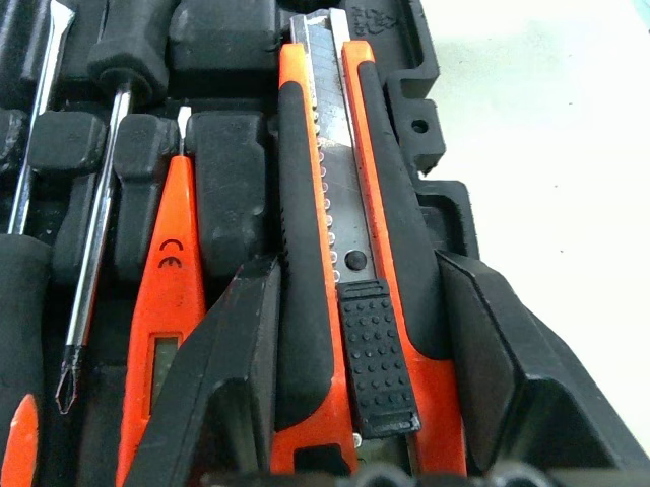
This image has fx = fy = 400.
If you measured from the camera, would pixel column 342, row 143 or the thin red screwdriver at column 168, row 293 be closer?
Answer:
the thin red screwdriver at column 168, row 293
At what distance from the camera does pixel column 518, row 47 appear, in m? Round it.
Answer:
approximately 0.16 meters
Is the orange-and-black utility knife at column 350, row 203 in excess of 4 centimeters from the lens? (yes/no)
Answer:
yes
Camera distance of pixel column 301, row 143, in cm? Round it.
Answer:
approximately 11 centimeters
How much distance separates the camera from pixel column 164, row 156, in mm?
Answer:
approximately 105 millimeters
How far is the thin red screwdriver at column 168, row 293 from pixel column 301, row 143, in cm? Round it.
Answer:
approximately 5 centimeters
